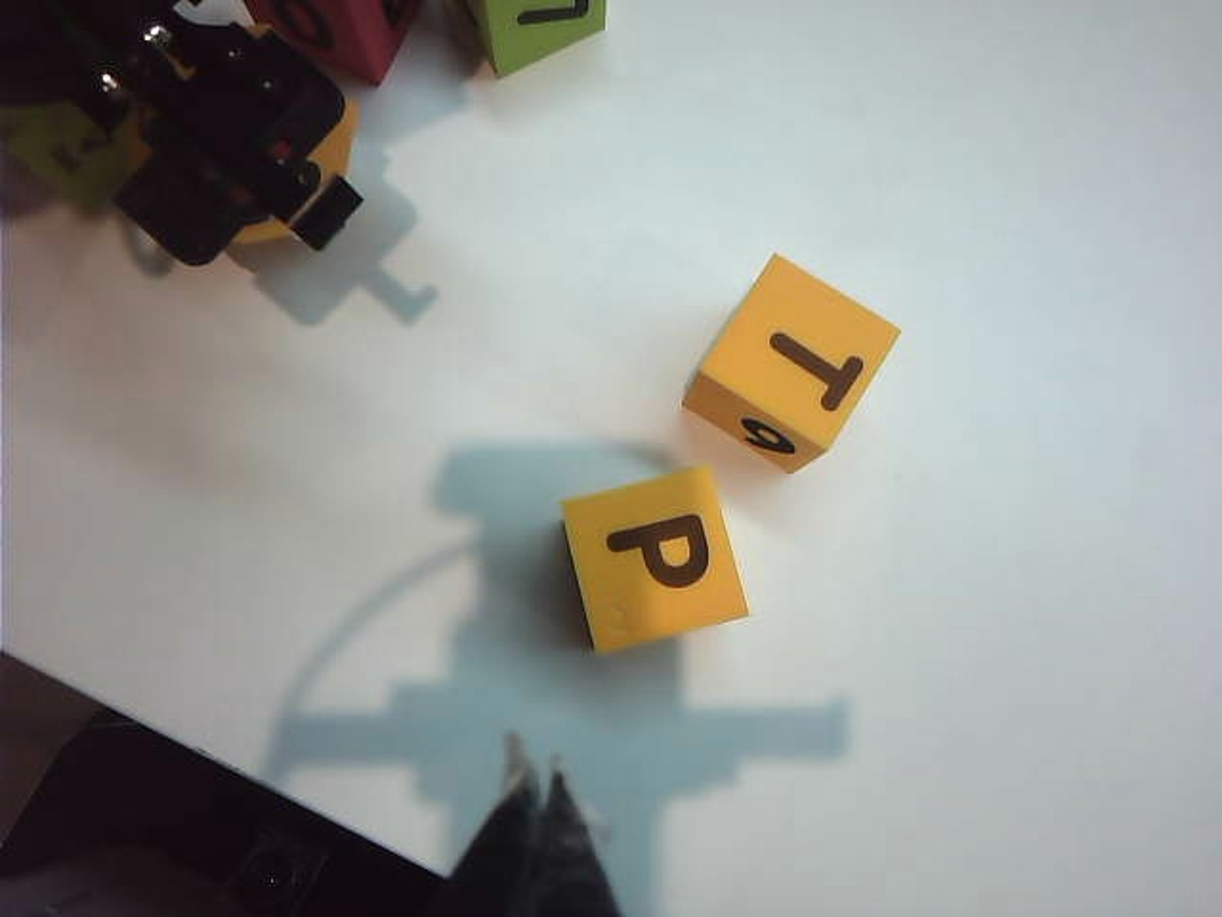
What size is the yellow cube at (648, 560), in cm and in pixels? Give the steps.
Real size ~ 4.9 cm
Opposite edges: (578, 578), (728, 540)
Size in the image = sqrt((728 - 578)**2 + (578 - 540)**2) = 155 px
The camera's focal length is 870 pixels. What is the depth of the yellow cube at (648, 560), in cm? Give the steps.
Depth = focal length * real size / size in the image = 870 * 4.9 / 155 = 27.5 cm
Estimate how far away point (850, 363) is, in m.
0.29
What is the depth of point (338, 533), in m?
0.32
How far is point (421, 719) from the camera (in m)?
0.31
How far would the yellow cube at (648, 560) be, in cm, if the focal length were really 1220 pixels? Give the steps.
Depth = focal length * real size / size in the image = 1220 * 4.9 / 155 = 38.6 cm
